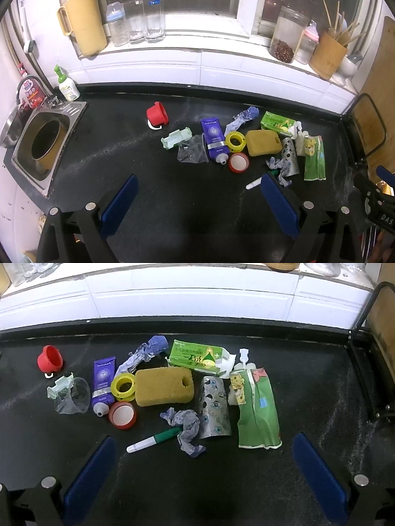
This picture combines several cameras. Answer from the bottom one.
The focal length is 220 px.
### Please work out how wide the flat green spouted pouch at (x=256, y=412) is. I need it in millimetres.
about 56 millimetres

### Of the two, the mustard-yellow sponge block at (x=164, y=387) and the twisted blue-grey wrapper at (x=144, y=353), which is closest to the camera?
the mustard-yellow sponge block

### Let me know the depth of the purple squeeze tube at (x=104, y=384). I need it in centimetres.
about 40.4 centimetres

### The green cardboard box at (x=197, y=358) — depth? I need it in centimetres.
about 42.4 centimetres

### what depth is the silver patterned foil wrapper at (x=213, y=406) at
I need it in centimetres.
about 37.1 centimetres

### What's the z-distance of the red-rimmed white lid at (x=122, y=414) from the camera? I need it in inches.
about 14.8 inches

